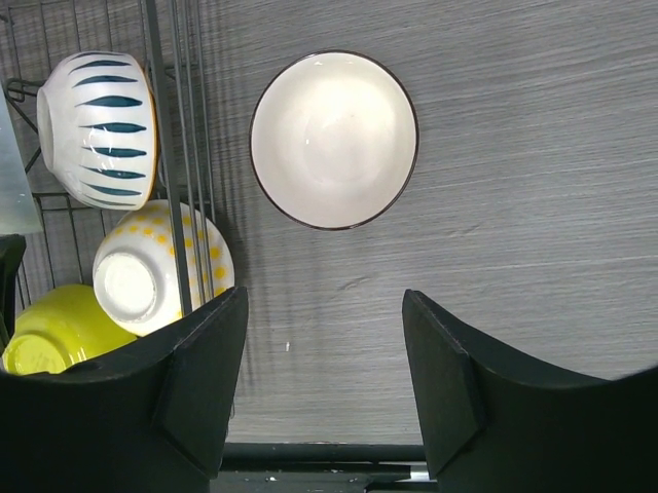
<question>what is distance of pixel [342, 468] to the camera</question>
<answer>370 mm</answer>
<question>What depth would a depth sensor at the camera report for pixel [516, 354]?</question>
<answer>84 mm</answer>
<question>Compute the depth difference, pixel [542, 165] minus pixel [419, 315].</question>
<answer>177 mm</answer>
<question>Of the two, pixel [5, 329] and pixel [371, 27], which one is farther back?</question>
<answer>Pixel [371, 27]</answer>
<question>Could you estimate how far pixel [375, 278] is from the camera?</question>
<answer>333 mm</answer>
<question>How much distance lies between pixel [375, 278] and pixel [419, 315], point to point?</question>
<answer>216 mm</answer>
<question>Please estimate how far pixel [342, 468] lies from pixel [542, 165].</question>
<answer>312 mm</answer>
